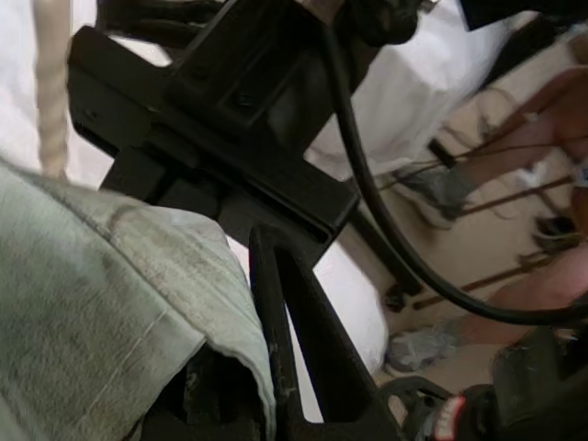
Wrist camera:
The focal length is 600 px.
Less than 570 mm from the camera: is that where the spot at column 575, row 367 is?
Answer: Yes.
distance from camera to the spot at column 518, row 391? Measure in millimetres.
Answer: 422 mm.
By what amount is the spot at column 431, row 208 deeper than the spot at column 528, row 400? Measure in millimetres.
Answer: 1482 mm.
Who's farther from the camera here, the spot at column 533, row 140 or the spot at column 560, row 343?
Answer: The spot at column 533, row 140.
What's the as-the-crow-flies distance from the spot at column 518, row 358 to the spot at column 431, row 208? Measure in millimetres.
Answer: 1484 mm.
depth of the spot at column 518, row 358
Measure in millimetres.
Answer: 437 mm.
